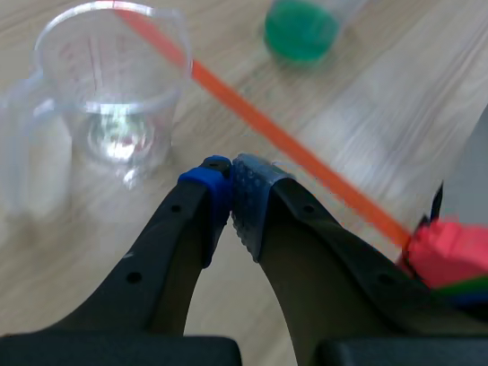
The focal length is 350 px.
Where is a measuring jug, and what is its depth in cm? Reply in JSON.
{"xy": [102, 76], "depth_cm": 27.2}
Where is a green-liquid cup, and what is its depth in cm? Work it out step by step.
Pixel: (301, 31)
Edges: (267, 16), (332, 44)
Span in the image = sqrt((332 - 267)**2 + (44 - 16)**2) = 71 px
True span ~ 7.2 cm
Depth = focal length * true span / span in the image = 350 * 7.2 / 71 = 35.5 cm
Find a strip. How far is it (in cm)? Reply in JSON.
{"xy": [222, 91], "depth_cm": 32.7}
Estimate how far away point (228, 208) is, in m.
0.12
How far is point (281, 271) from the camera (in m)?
0.10
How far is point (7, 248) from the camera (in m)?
0.23
